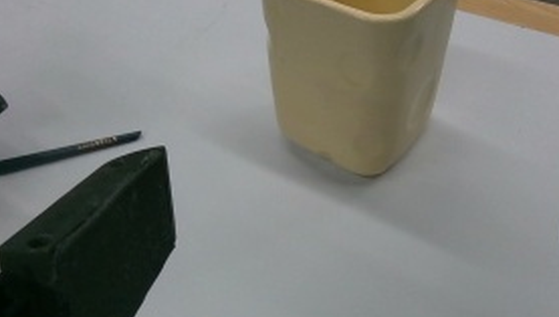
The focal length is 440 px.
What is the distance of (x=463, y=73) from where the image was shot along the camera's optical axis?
315mm

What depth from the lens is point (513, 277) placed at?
0.206 metres

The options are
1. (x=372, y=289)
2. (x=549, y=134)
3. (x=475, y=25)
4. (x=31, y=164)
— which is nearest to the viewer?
(x=372, y=289)

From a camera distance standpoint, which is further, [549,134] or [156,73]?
[156,73]

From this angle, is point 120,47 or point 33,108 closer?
point 33,108

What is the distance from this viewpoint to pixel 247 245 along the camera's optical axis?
9.22 inches

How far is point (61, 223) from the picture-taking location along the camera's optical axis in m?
0.068

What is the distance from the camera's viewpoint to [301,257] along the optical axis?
0.226 meters

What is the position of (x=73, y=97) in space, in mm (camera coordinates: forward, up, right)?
(330, 44, -146)

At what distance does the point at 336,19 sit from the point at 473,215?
0.432 ft

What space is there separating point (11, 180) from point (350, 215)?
0.203 metres

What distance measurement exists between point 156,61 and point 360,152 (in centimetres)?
19.7

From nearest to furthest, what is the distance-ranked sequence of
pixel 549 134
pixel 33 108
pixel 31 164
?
1. pixel 549 134
2. pixel 31 164
3. pixel 33 108

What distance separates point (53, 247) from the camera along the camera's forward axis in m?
0.062

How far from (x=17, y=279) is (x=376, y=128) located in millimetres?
180

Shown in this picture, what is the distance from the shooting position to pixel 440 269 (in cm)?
21.4

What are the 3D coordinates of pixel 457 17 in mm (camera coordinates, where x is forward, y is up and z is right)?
(366, 125, 157)

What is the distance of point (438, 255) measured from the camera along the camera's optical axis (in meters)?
0.219

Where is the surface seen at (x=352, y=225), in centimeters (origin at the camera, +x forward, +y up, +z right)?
(23.6, -3.6, 4.0)

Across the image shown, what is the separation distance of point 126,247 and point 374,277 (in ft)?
0.529

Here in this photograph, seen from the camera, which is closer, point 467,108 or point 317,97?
point 317,97

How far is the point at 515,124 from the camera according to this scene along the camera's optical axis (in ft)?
0.905

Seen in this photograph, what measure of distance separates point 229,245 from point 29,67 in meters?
0.239
